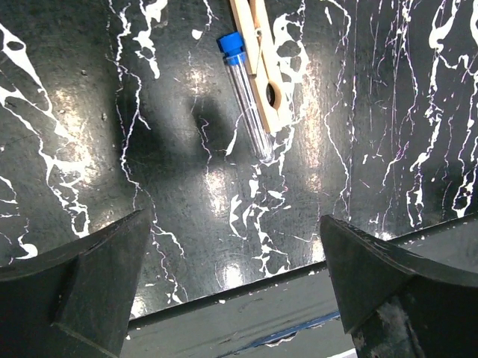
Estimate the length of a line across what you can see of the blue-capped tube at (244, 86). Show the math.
True size: about 8.9 cm
Opposite edges: (228, 35), (269, 162)
Size in the image = sqrt((269 - 228)^2 + (162 - 35)^2) = 133 px
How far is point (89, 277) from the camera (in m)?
0.088
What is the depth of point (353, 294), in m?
0.108
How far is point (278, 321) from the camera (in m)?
0.273
